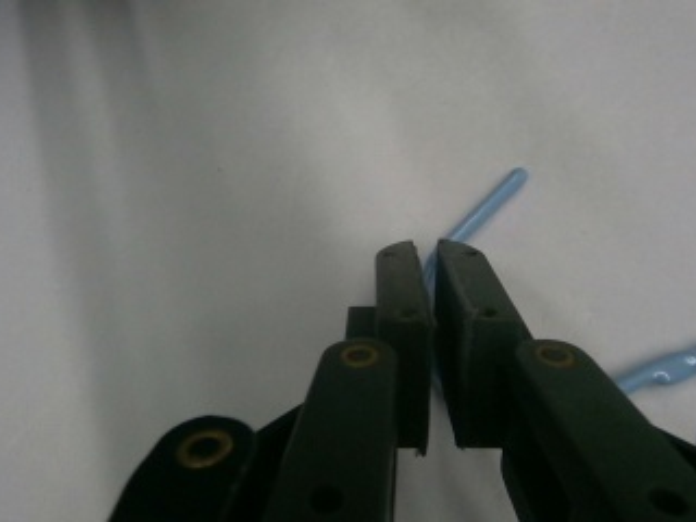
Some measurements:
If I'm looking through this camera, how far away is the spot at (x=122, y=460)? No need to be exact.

approximately 4 inches

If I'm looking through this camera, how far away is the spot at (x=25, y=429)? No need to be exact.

approximately 5 inches

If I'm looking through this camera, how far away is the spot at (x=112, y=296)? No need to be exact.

approximately 5 inches

